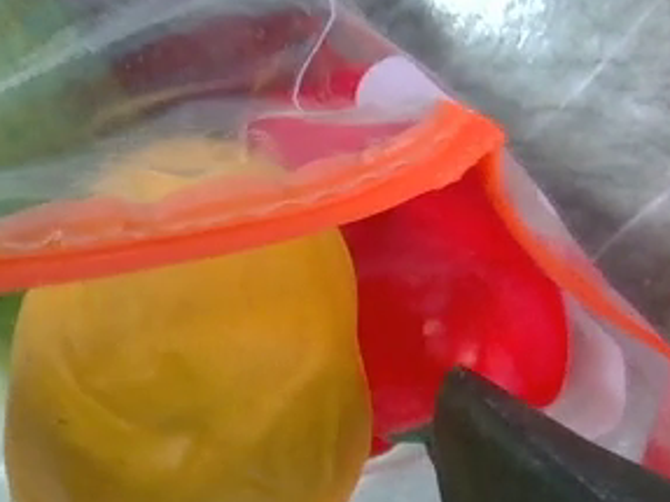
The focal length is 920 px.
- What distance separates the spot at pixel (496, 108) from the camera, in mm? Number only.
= 292
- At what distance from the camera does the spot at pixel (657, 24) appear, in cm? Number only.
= 27.7
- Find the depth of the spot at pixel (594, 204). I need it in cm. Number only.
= 28.6
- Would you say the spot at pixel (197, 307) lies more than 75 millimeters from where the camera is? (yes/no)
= Yes.
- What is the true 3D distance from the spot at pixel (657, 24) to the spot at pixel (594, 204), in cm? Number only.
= 5.4
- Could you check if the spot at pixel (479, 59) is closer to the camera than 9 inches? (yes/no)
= No.
